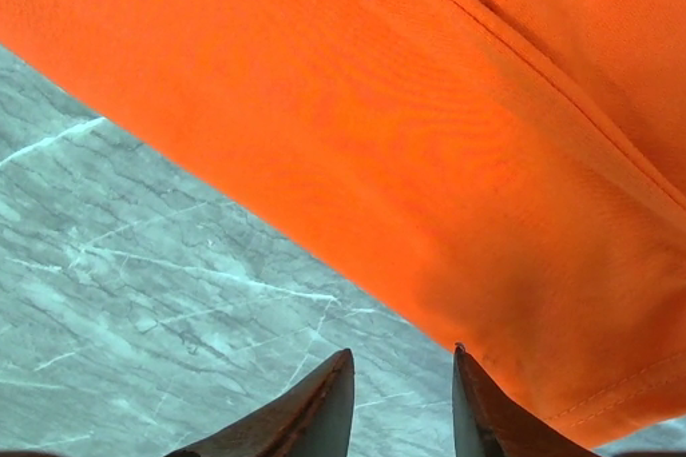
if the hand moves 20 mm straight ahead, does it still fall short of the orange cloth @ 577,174 yep
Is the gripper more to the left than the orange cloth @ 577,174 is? yep
